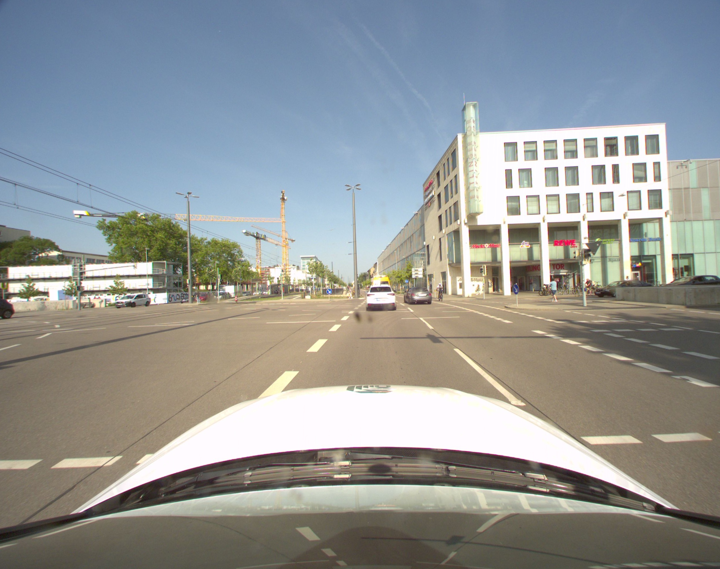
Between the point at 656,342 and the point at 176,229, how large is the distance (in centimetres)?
8884

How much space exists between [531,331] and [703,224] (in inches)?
2040

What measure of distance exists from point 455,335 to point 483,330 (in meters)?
1.43

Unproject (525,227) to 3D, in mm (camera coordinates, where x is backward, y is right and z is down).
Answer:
(-37909, 22613, -7616)

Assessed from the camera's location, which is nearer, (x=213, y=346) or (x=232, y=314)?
(x=213, y=346)

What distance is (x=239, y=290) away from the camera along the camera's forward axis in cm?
5030

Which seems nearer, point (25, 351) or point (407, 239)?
point (25, 351)

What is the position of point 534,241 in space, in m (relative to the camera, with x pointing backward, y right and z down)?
(-37.98, 23.96, -5.84)

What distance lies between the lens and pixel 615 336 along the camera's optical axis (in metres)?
7.38

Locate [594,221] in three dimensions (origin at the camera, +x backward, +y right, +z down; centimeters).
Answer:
(-3545, 3014, -799)

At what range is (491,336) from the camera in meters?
7.68

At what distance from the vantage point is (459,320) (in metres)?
11.0

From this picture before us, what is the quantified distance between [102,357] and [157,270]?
64.3m

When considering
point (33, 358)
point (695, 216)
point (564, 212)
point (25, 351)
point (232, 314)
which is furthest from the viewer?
point (695, 216)

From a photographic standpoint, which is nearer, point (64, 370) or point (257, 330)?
point (64, 370)

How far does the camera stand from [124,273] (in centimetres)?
5554

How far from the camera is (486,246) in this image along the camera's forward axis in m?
34.9

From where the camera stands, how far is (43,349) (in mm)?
6922

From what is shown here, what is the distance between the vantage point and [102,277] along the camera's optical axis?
55.4m

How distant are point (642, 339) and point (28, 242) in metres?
129

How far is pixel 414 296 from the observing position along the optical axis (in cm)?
2055

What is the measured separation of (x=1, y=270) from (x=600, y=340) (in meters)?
123

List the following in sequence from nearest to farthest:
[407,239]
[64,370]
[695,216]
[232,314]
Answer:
[64,370] → [232,314] → [695,216] → [407,239]
